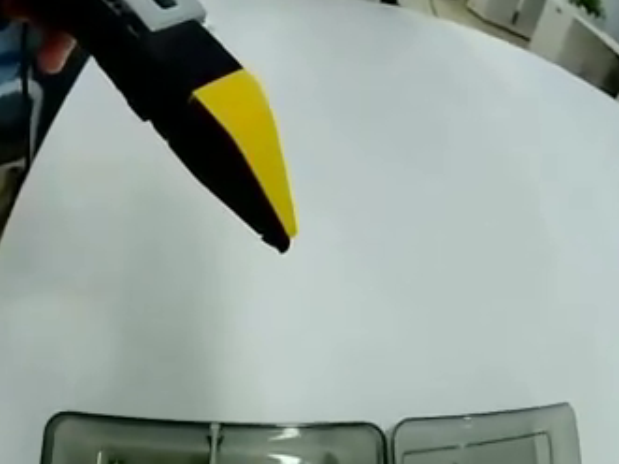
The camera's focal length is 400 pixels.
Operator: Find any box. Give the pixel, then the depth in inches. Format: JSON
Robot: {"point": [81, 451], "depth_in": 4}
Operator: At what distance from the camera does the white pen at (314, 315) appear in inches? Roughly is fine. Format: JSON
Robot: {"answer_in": null}
